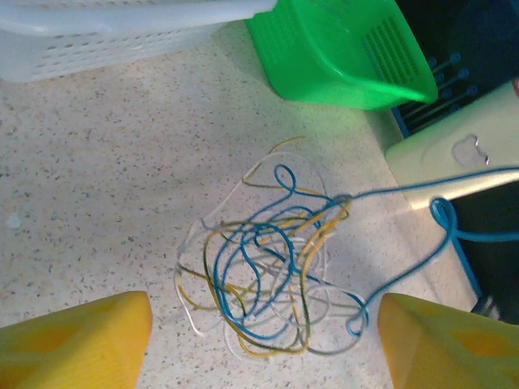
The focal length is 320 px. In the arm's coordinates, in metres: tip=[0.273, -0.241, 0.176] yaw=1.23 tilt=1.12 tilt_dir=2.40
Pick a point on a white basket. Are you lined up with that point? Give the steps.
White basket: pixel (62, 50)
Where the gripper would land if lowered vertically: (109, 338)
Offset right in the image: about -0.083 m
Offset up in the image: about 0.158 m
Image right, in the arm's axes = (cos(yaw), sin(yaw)) = (cos(1.23), sin(1.23)) = (0.334, 0.942)
Image up, in the arm's axes = (-sin(yaw), cos(yaw)) = (-0.942, 0.334)
Move = offset right * image right + offset up * image up = -0.083 * (0.334, 0.942) + 0.158 * (-0.942, 0.334) = (-0.177, -0.025) m
Goal = tip + move = (0.273, -0.241) + (-0.177, -0.025) = (0.096, -0.266) m
Distance to move = sqrt((-0.177)^2 + (-0.025)^2) = 0.179 m
Lined up (within 0.02 m)? 0.179 >= 0.02, so no
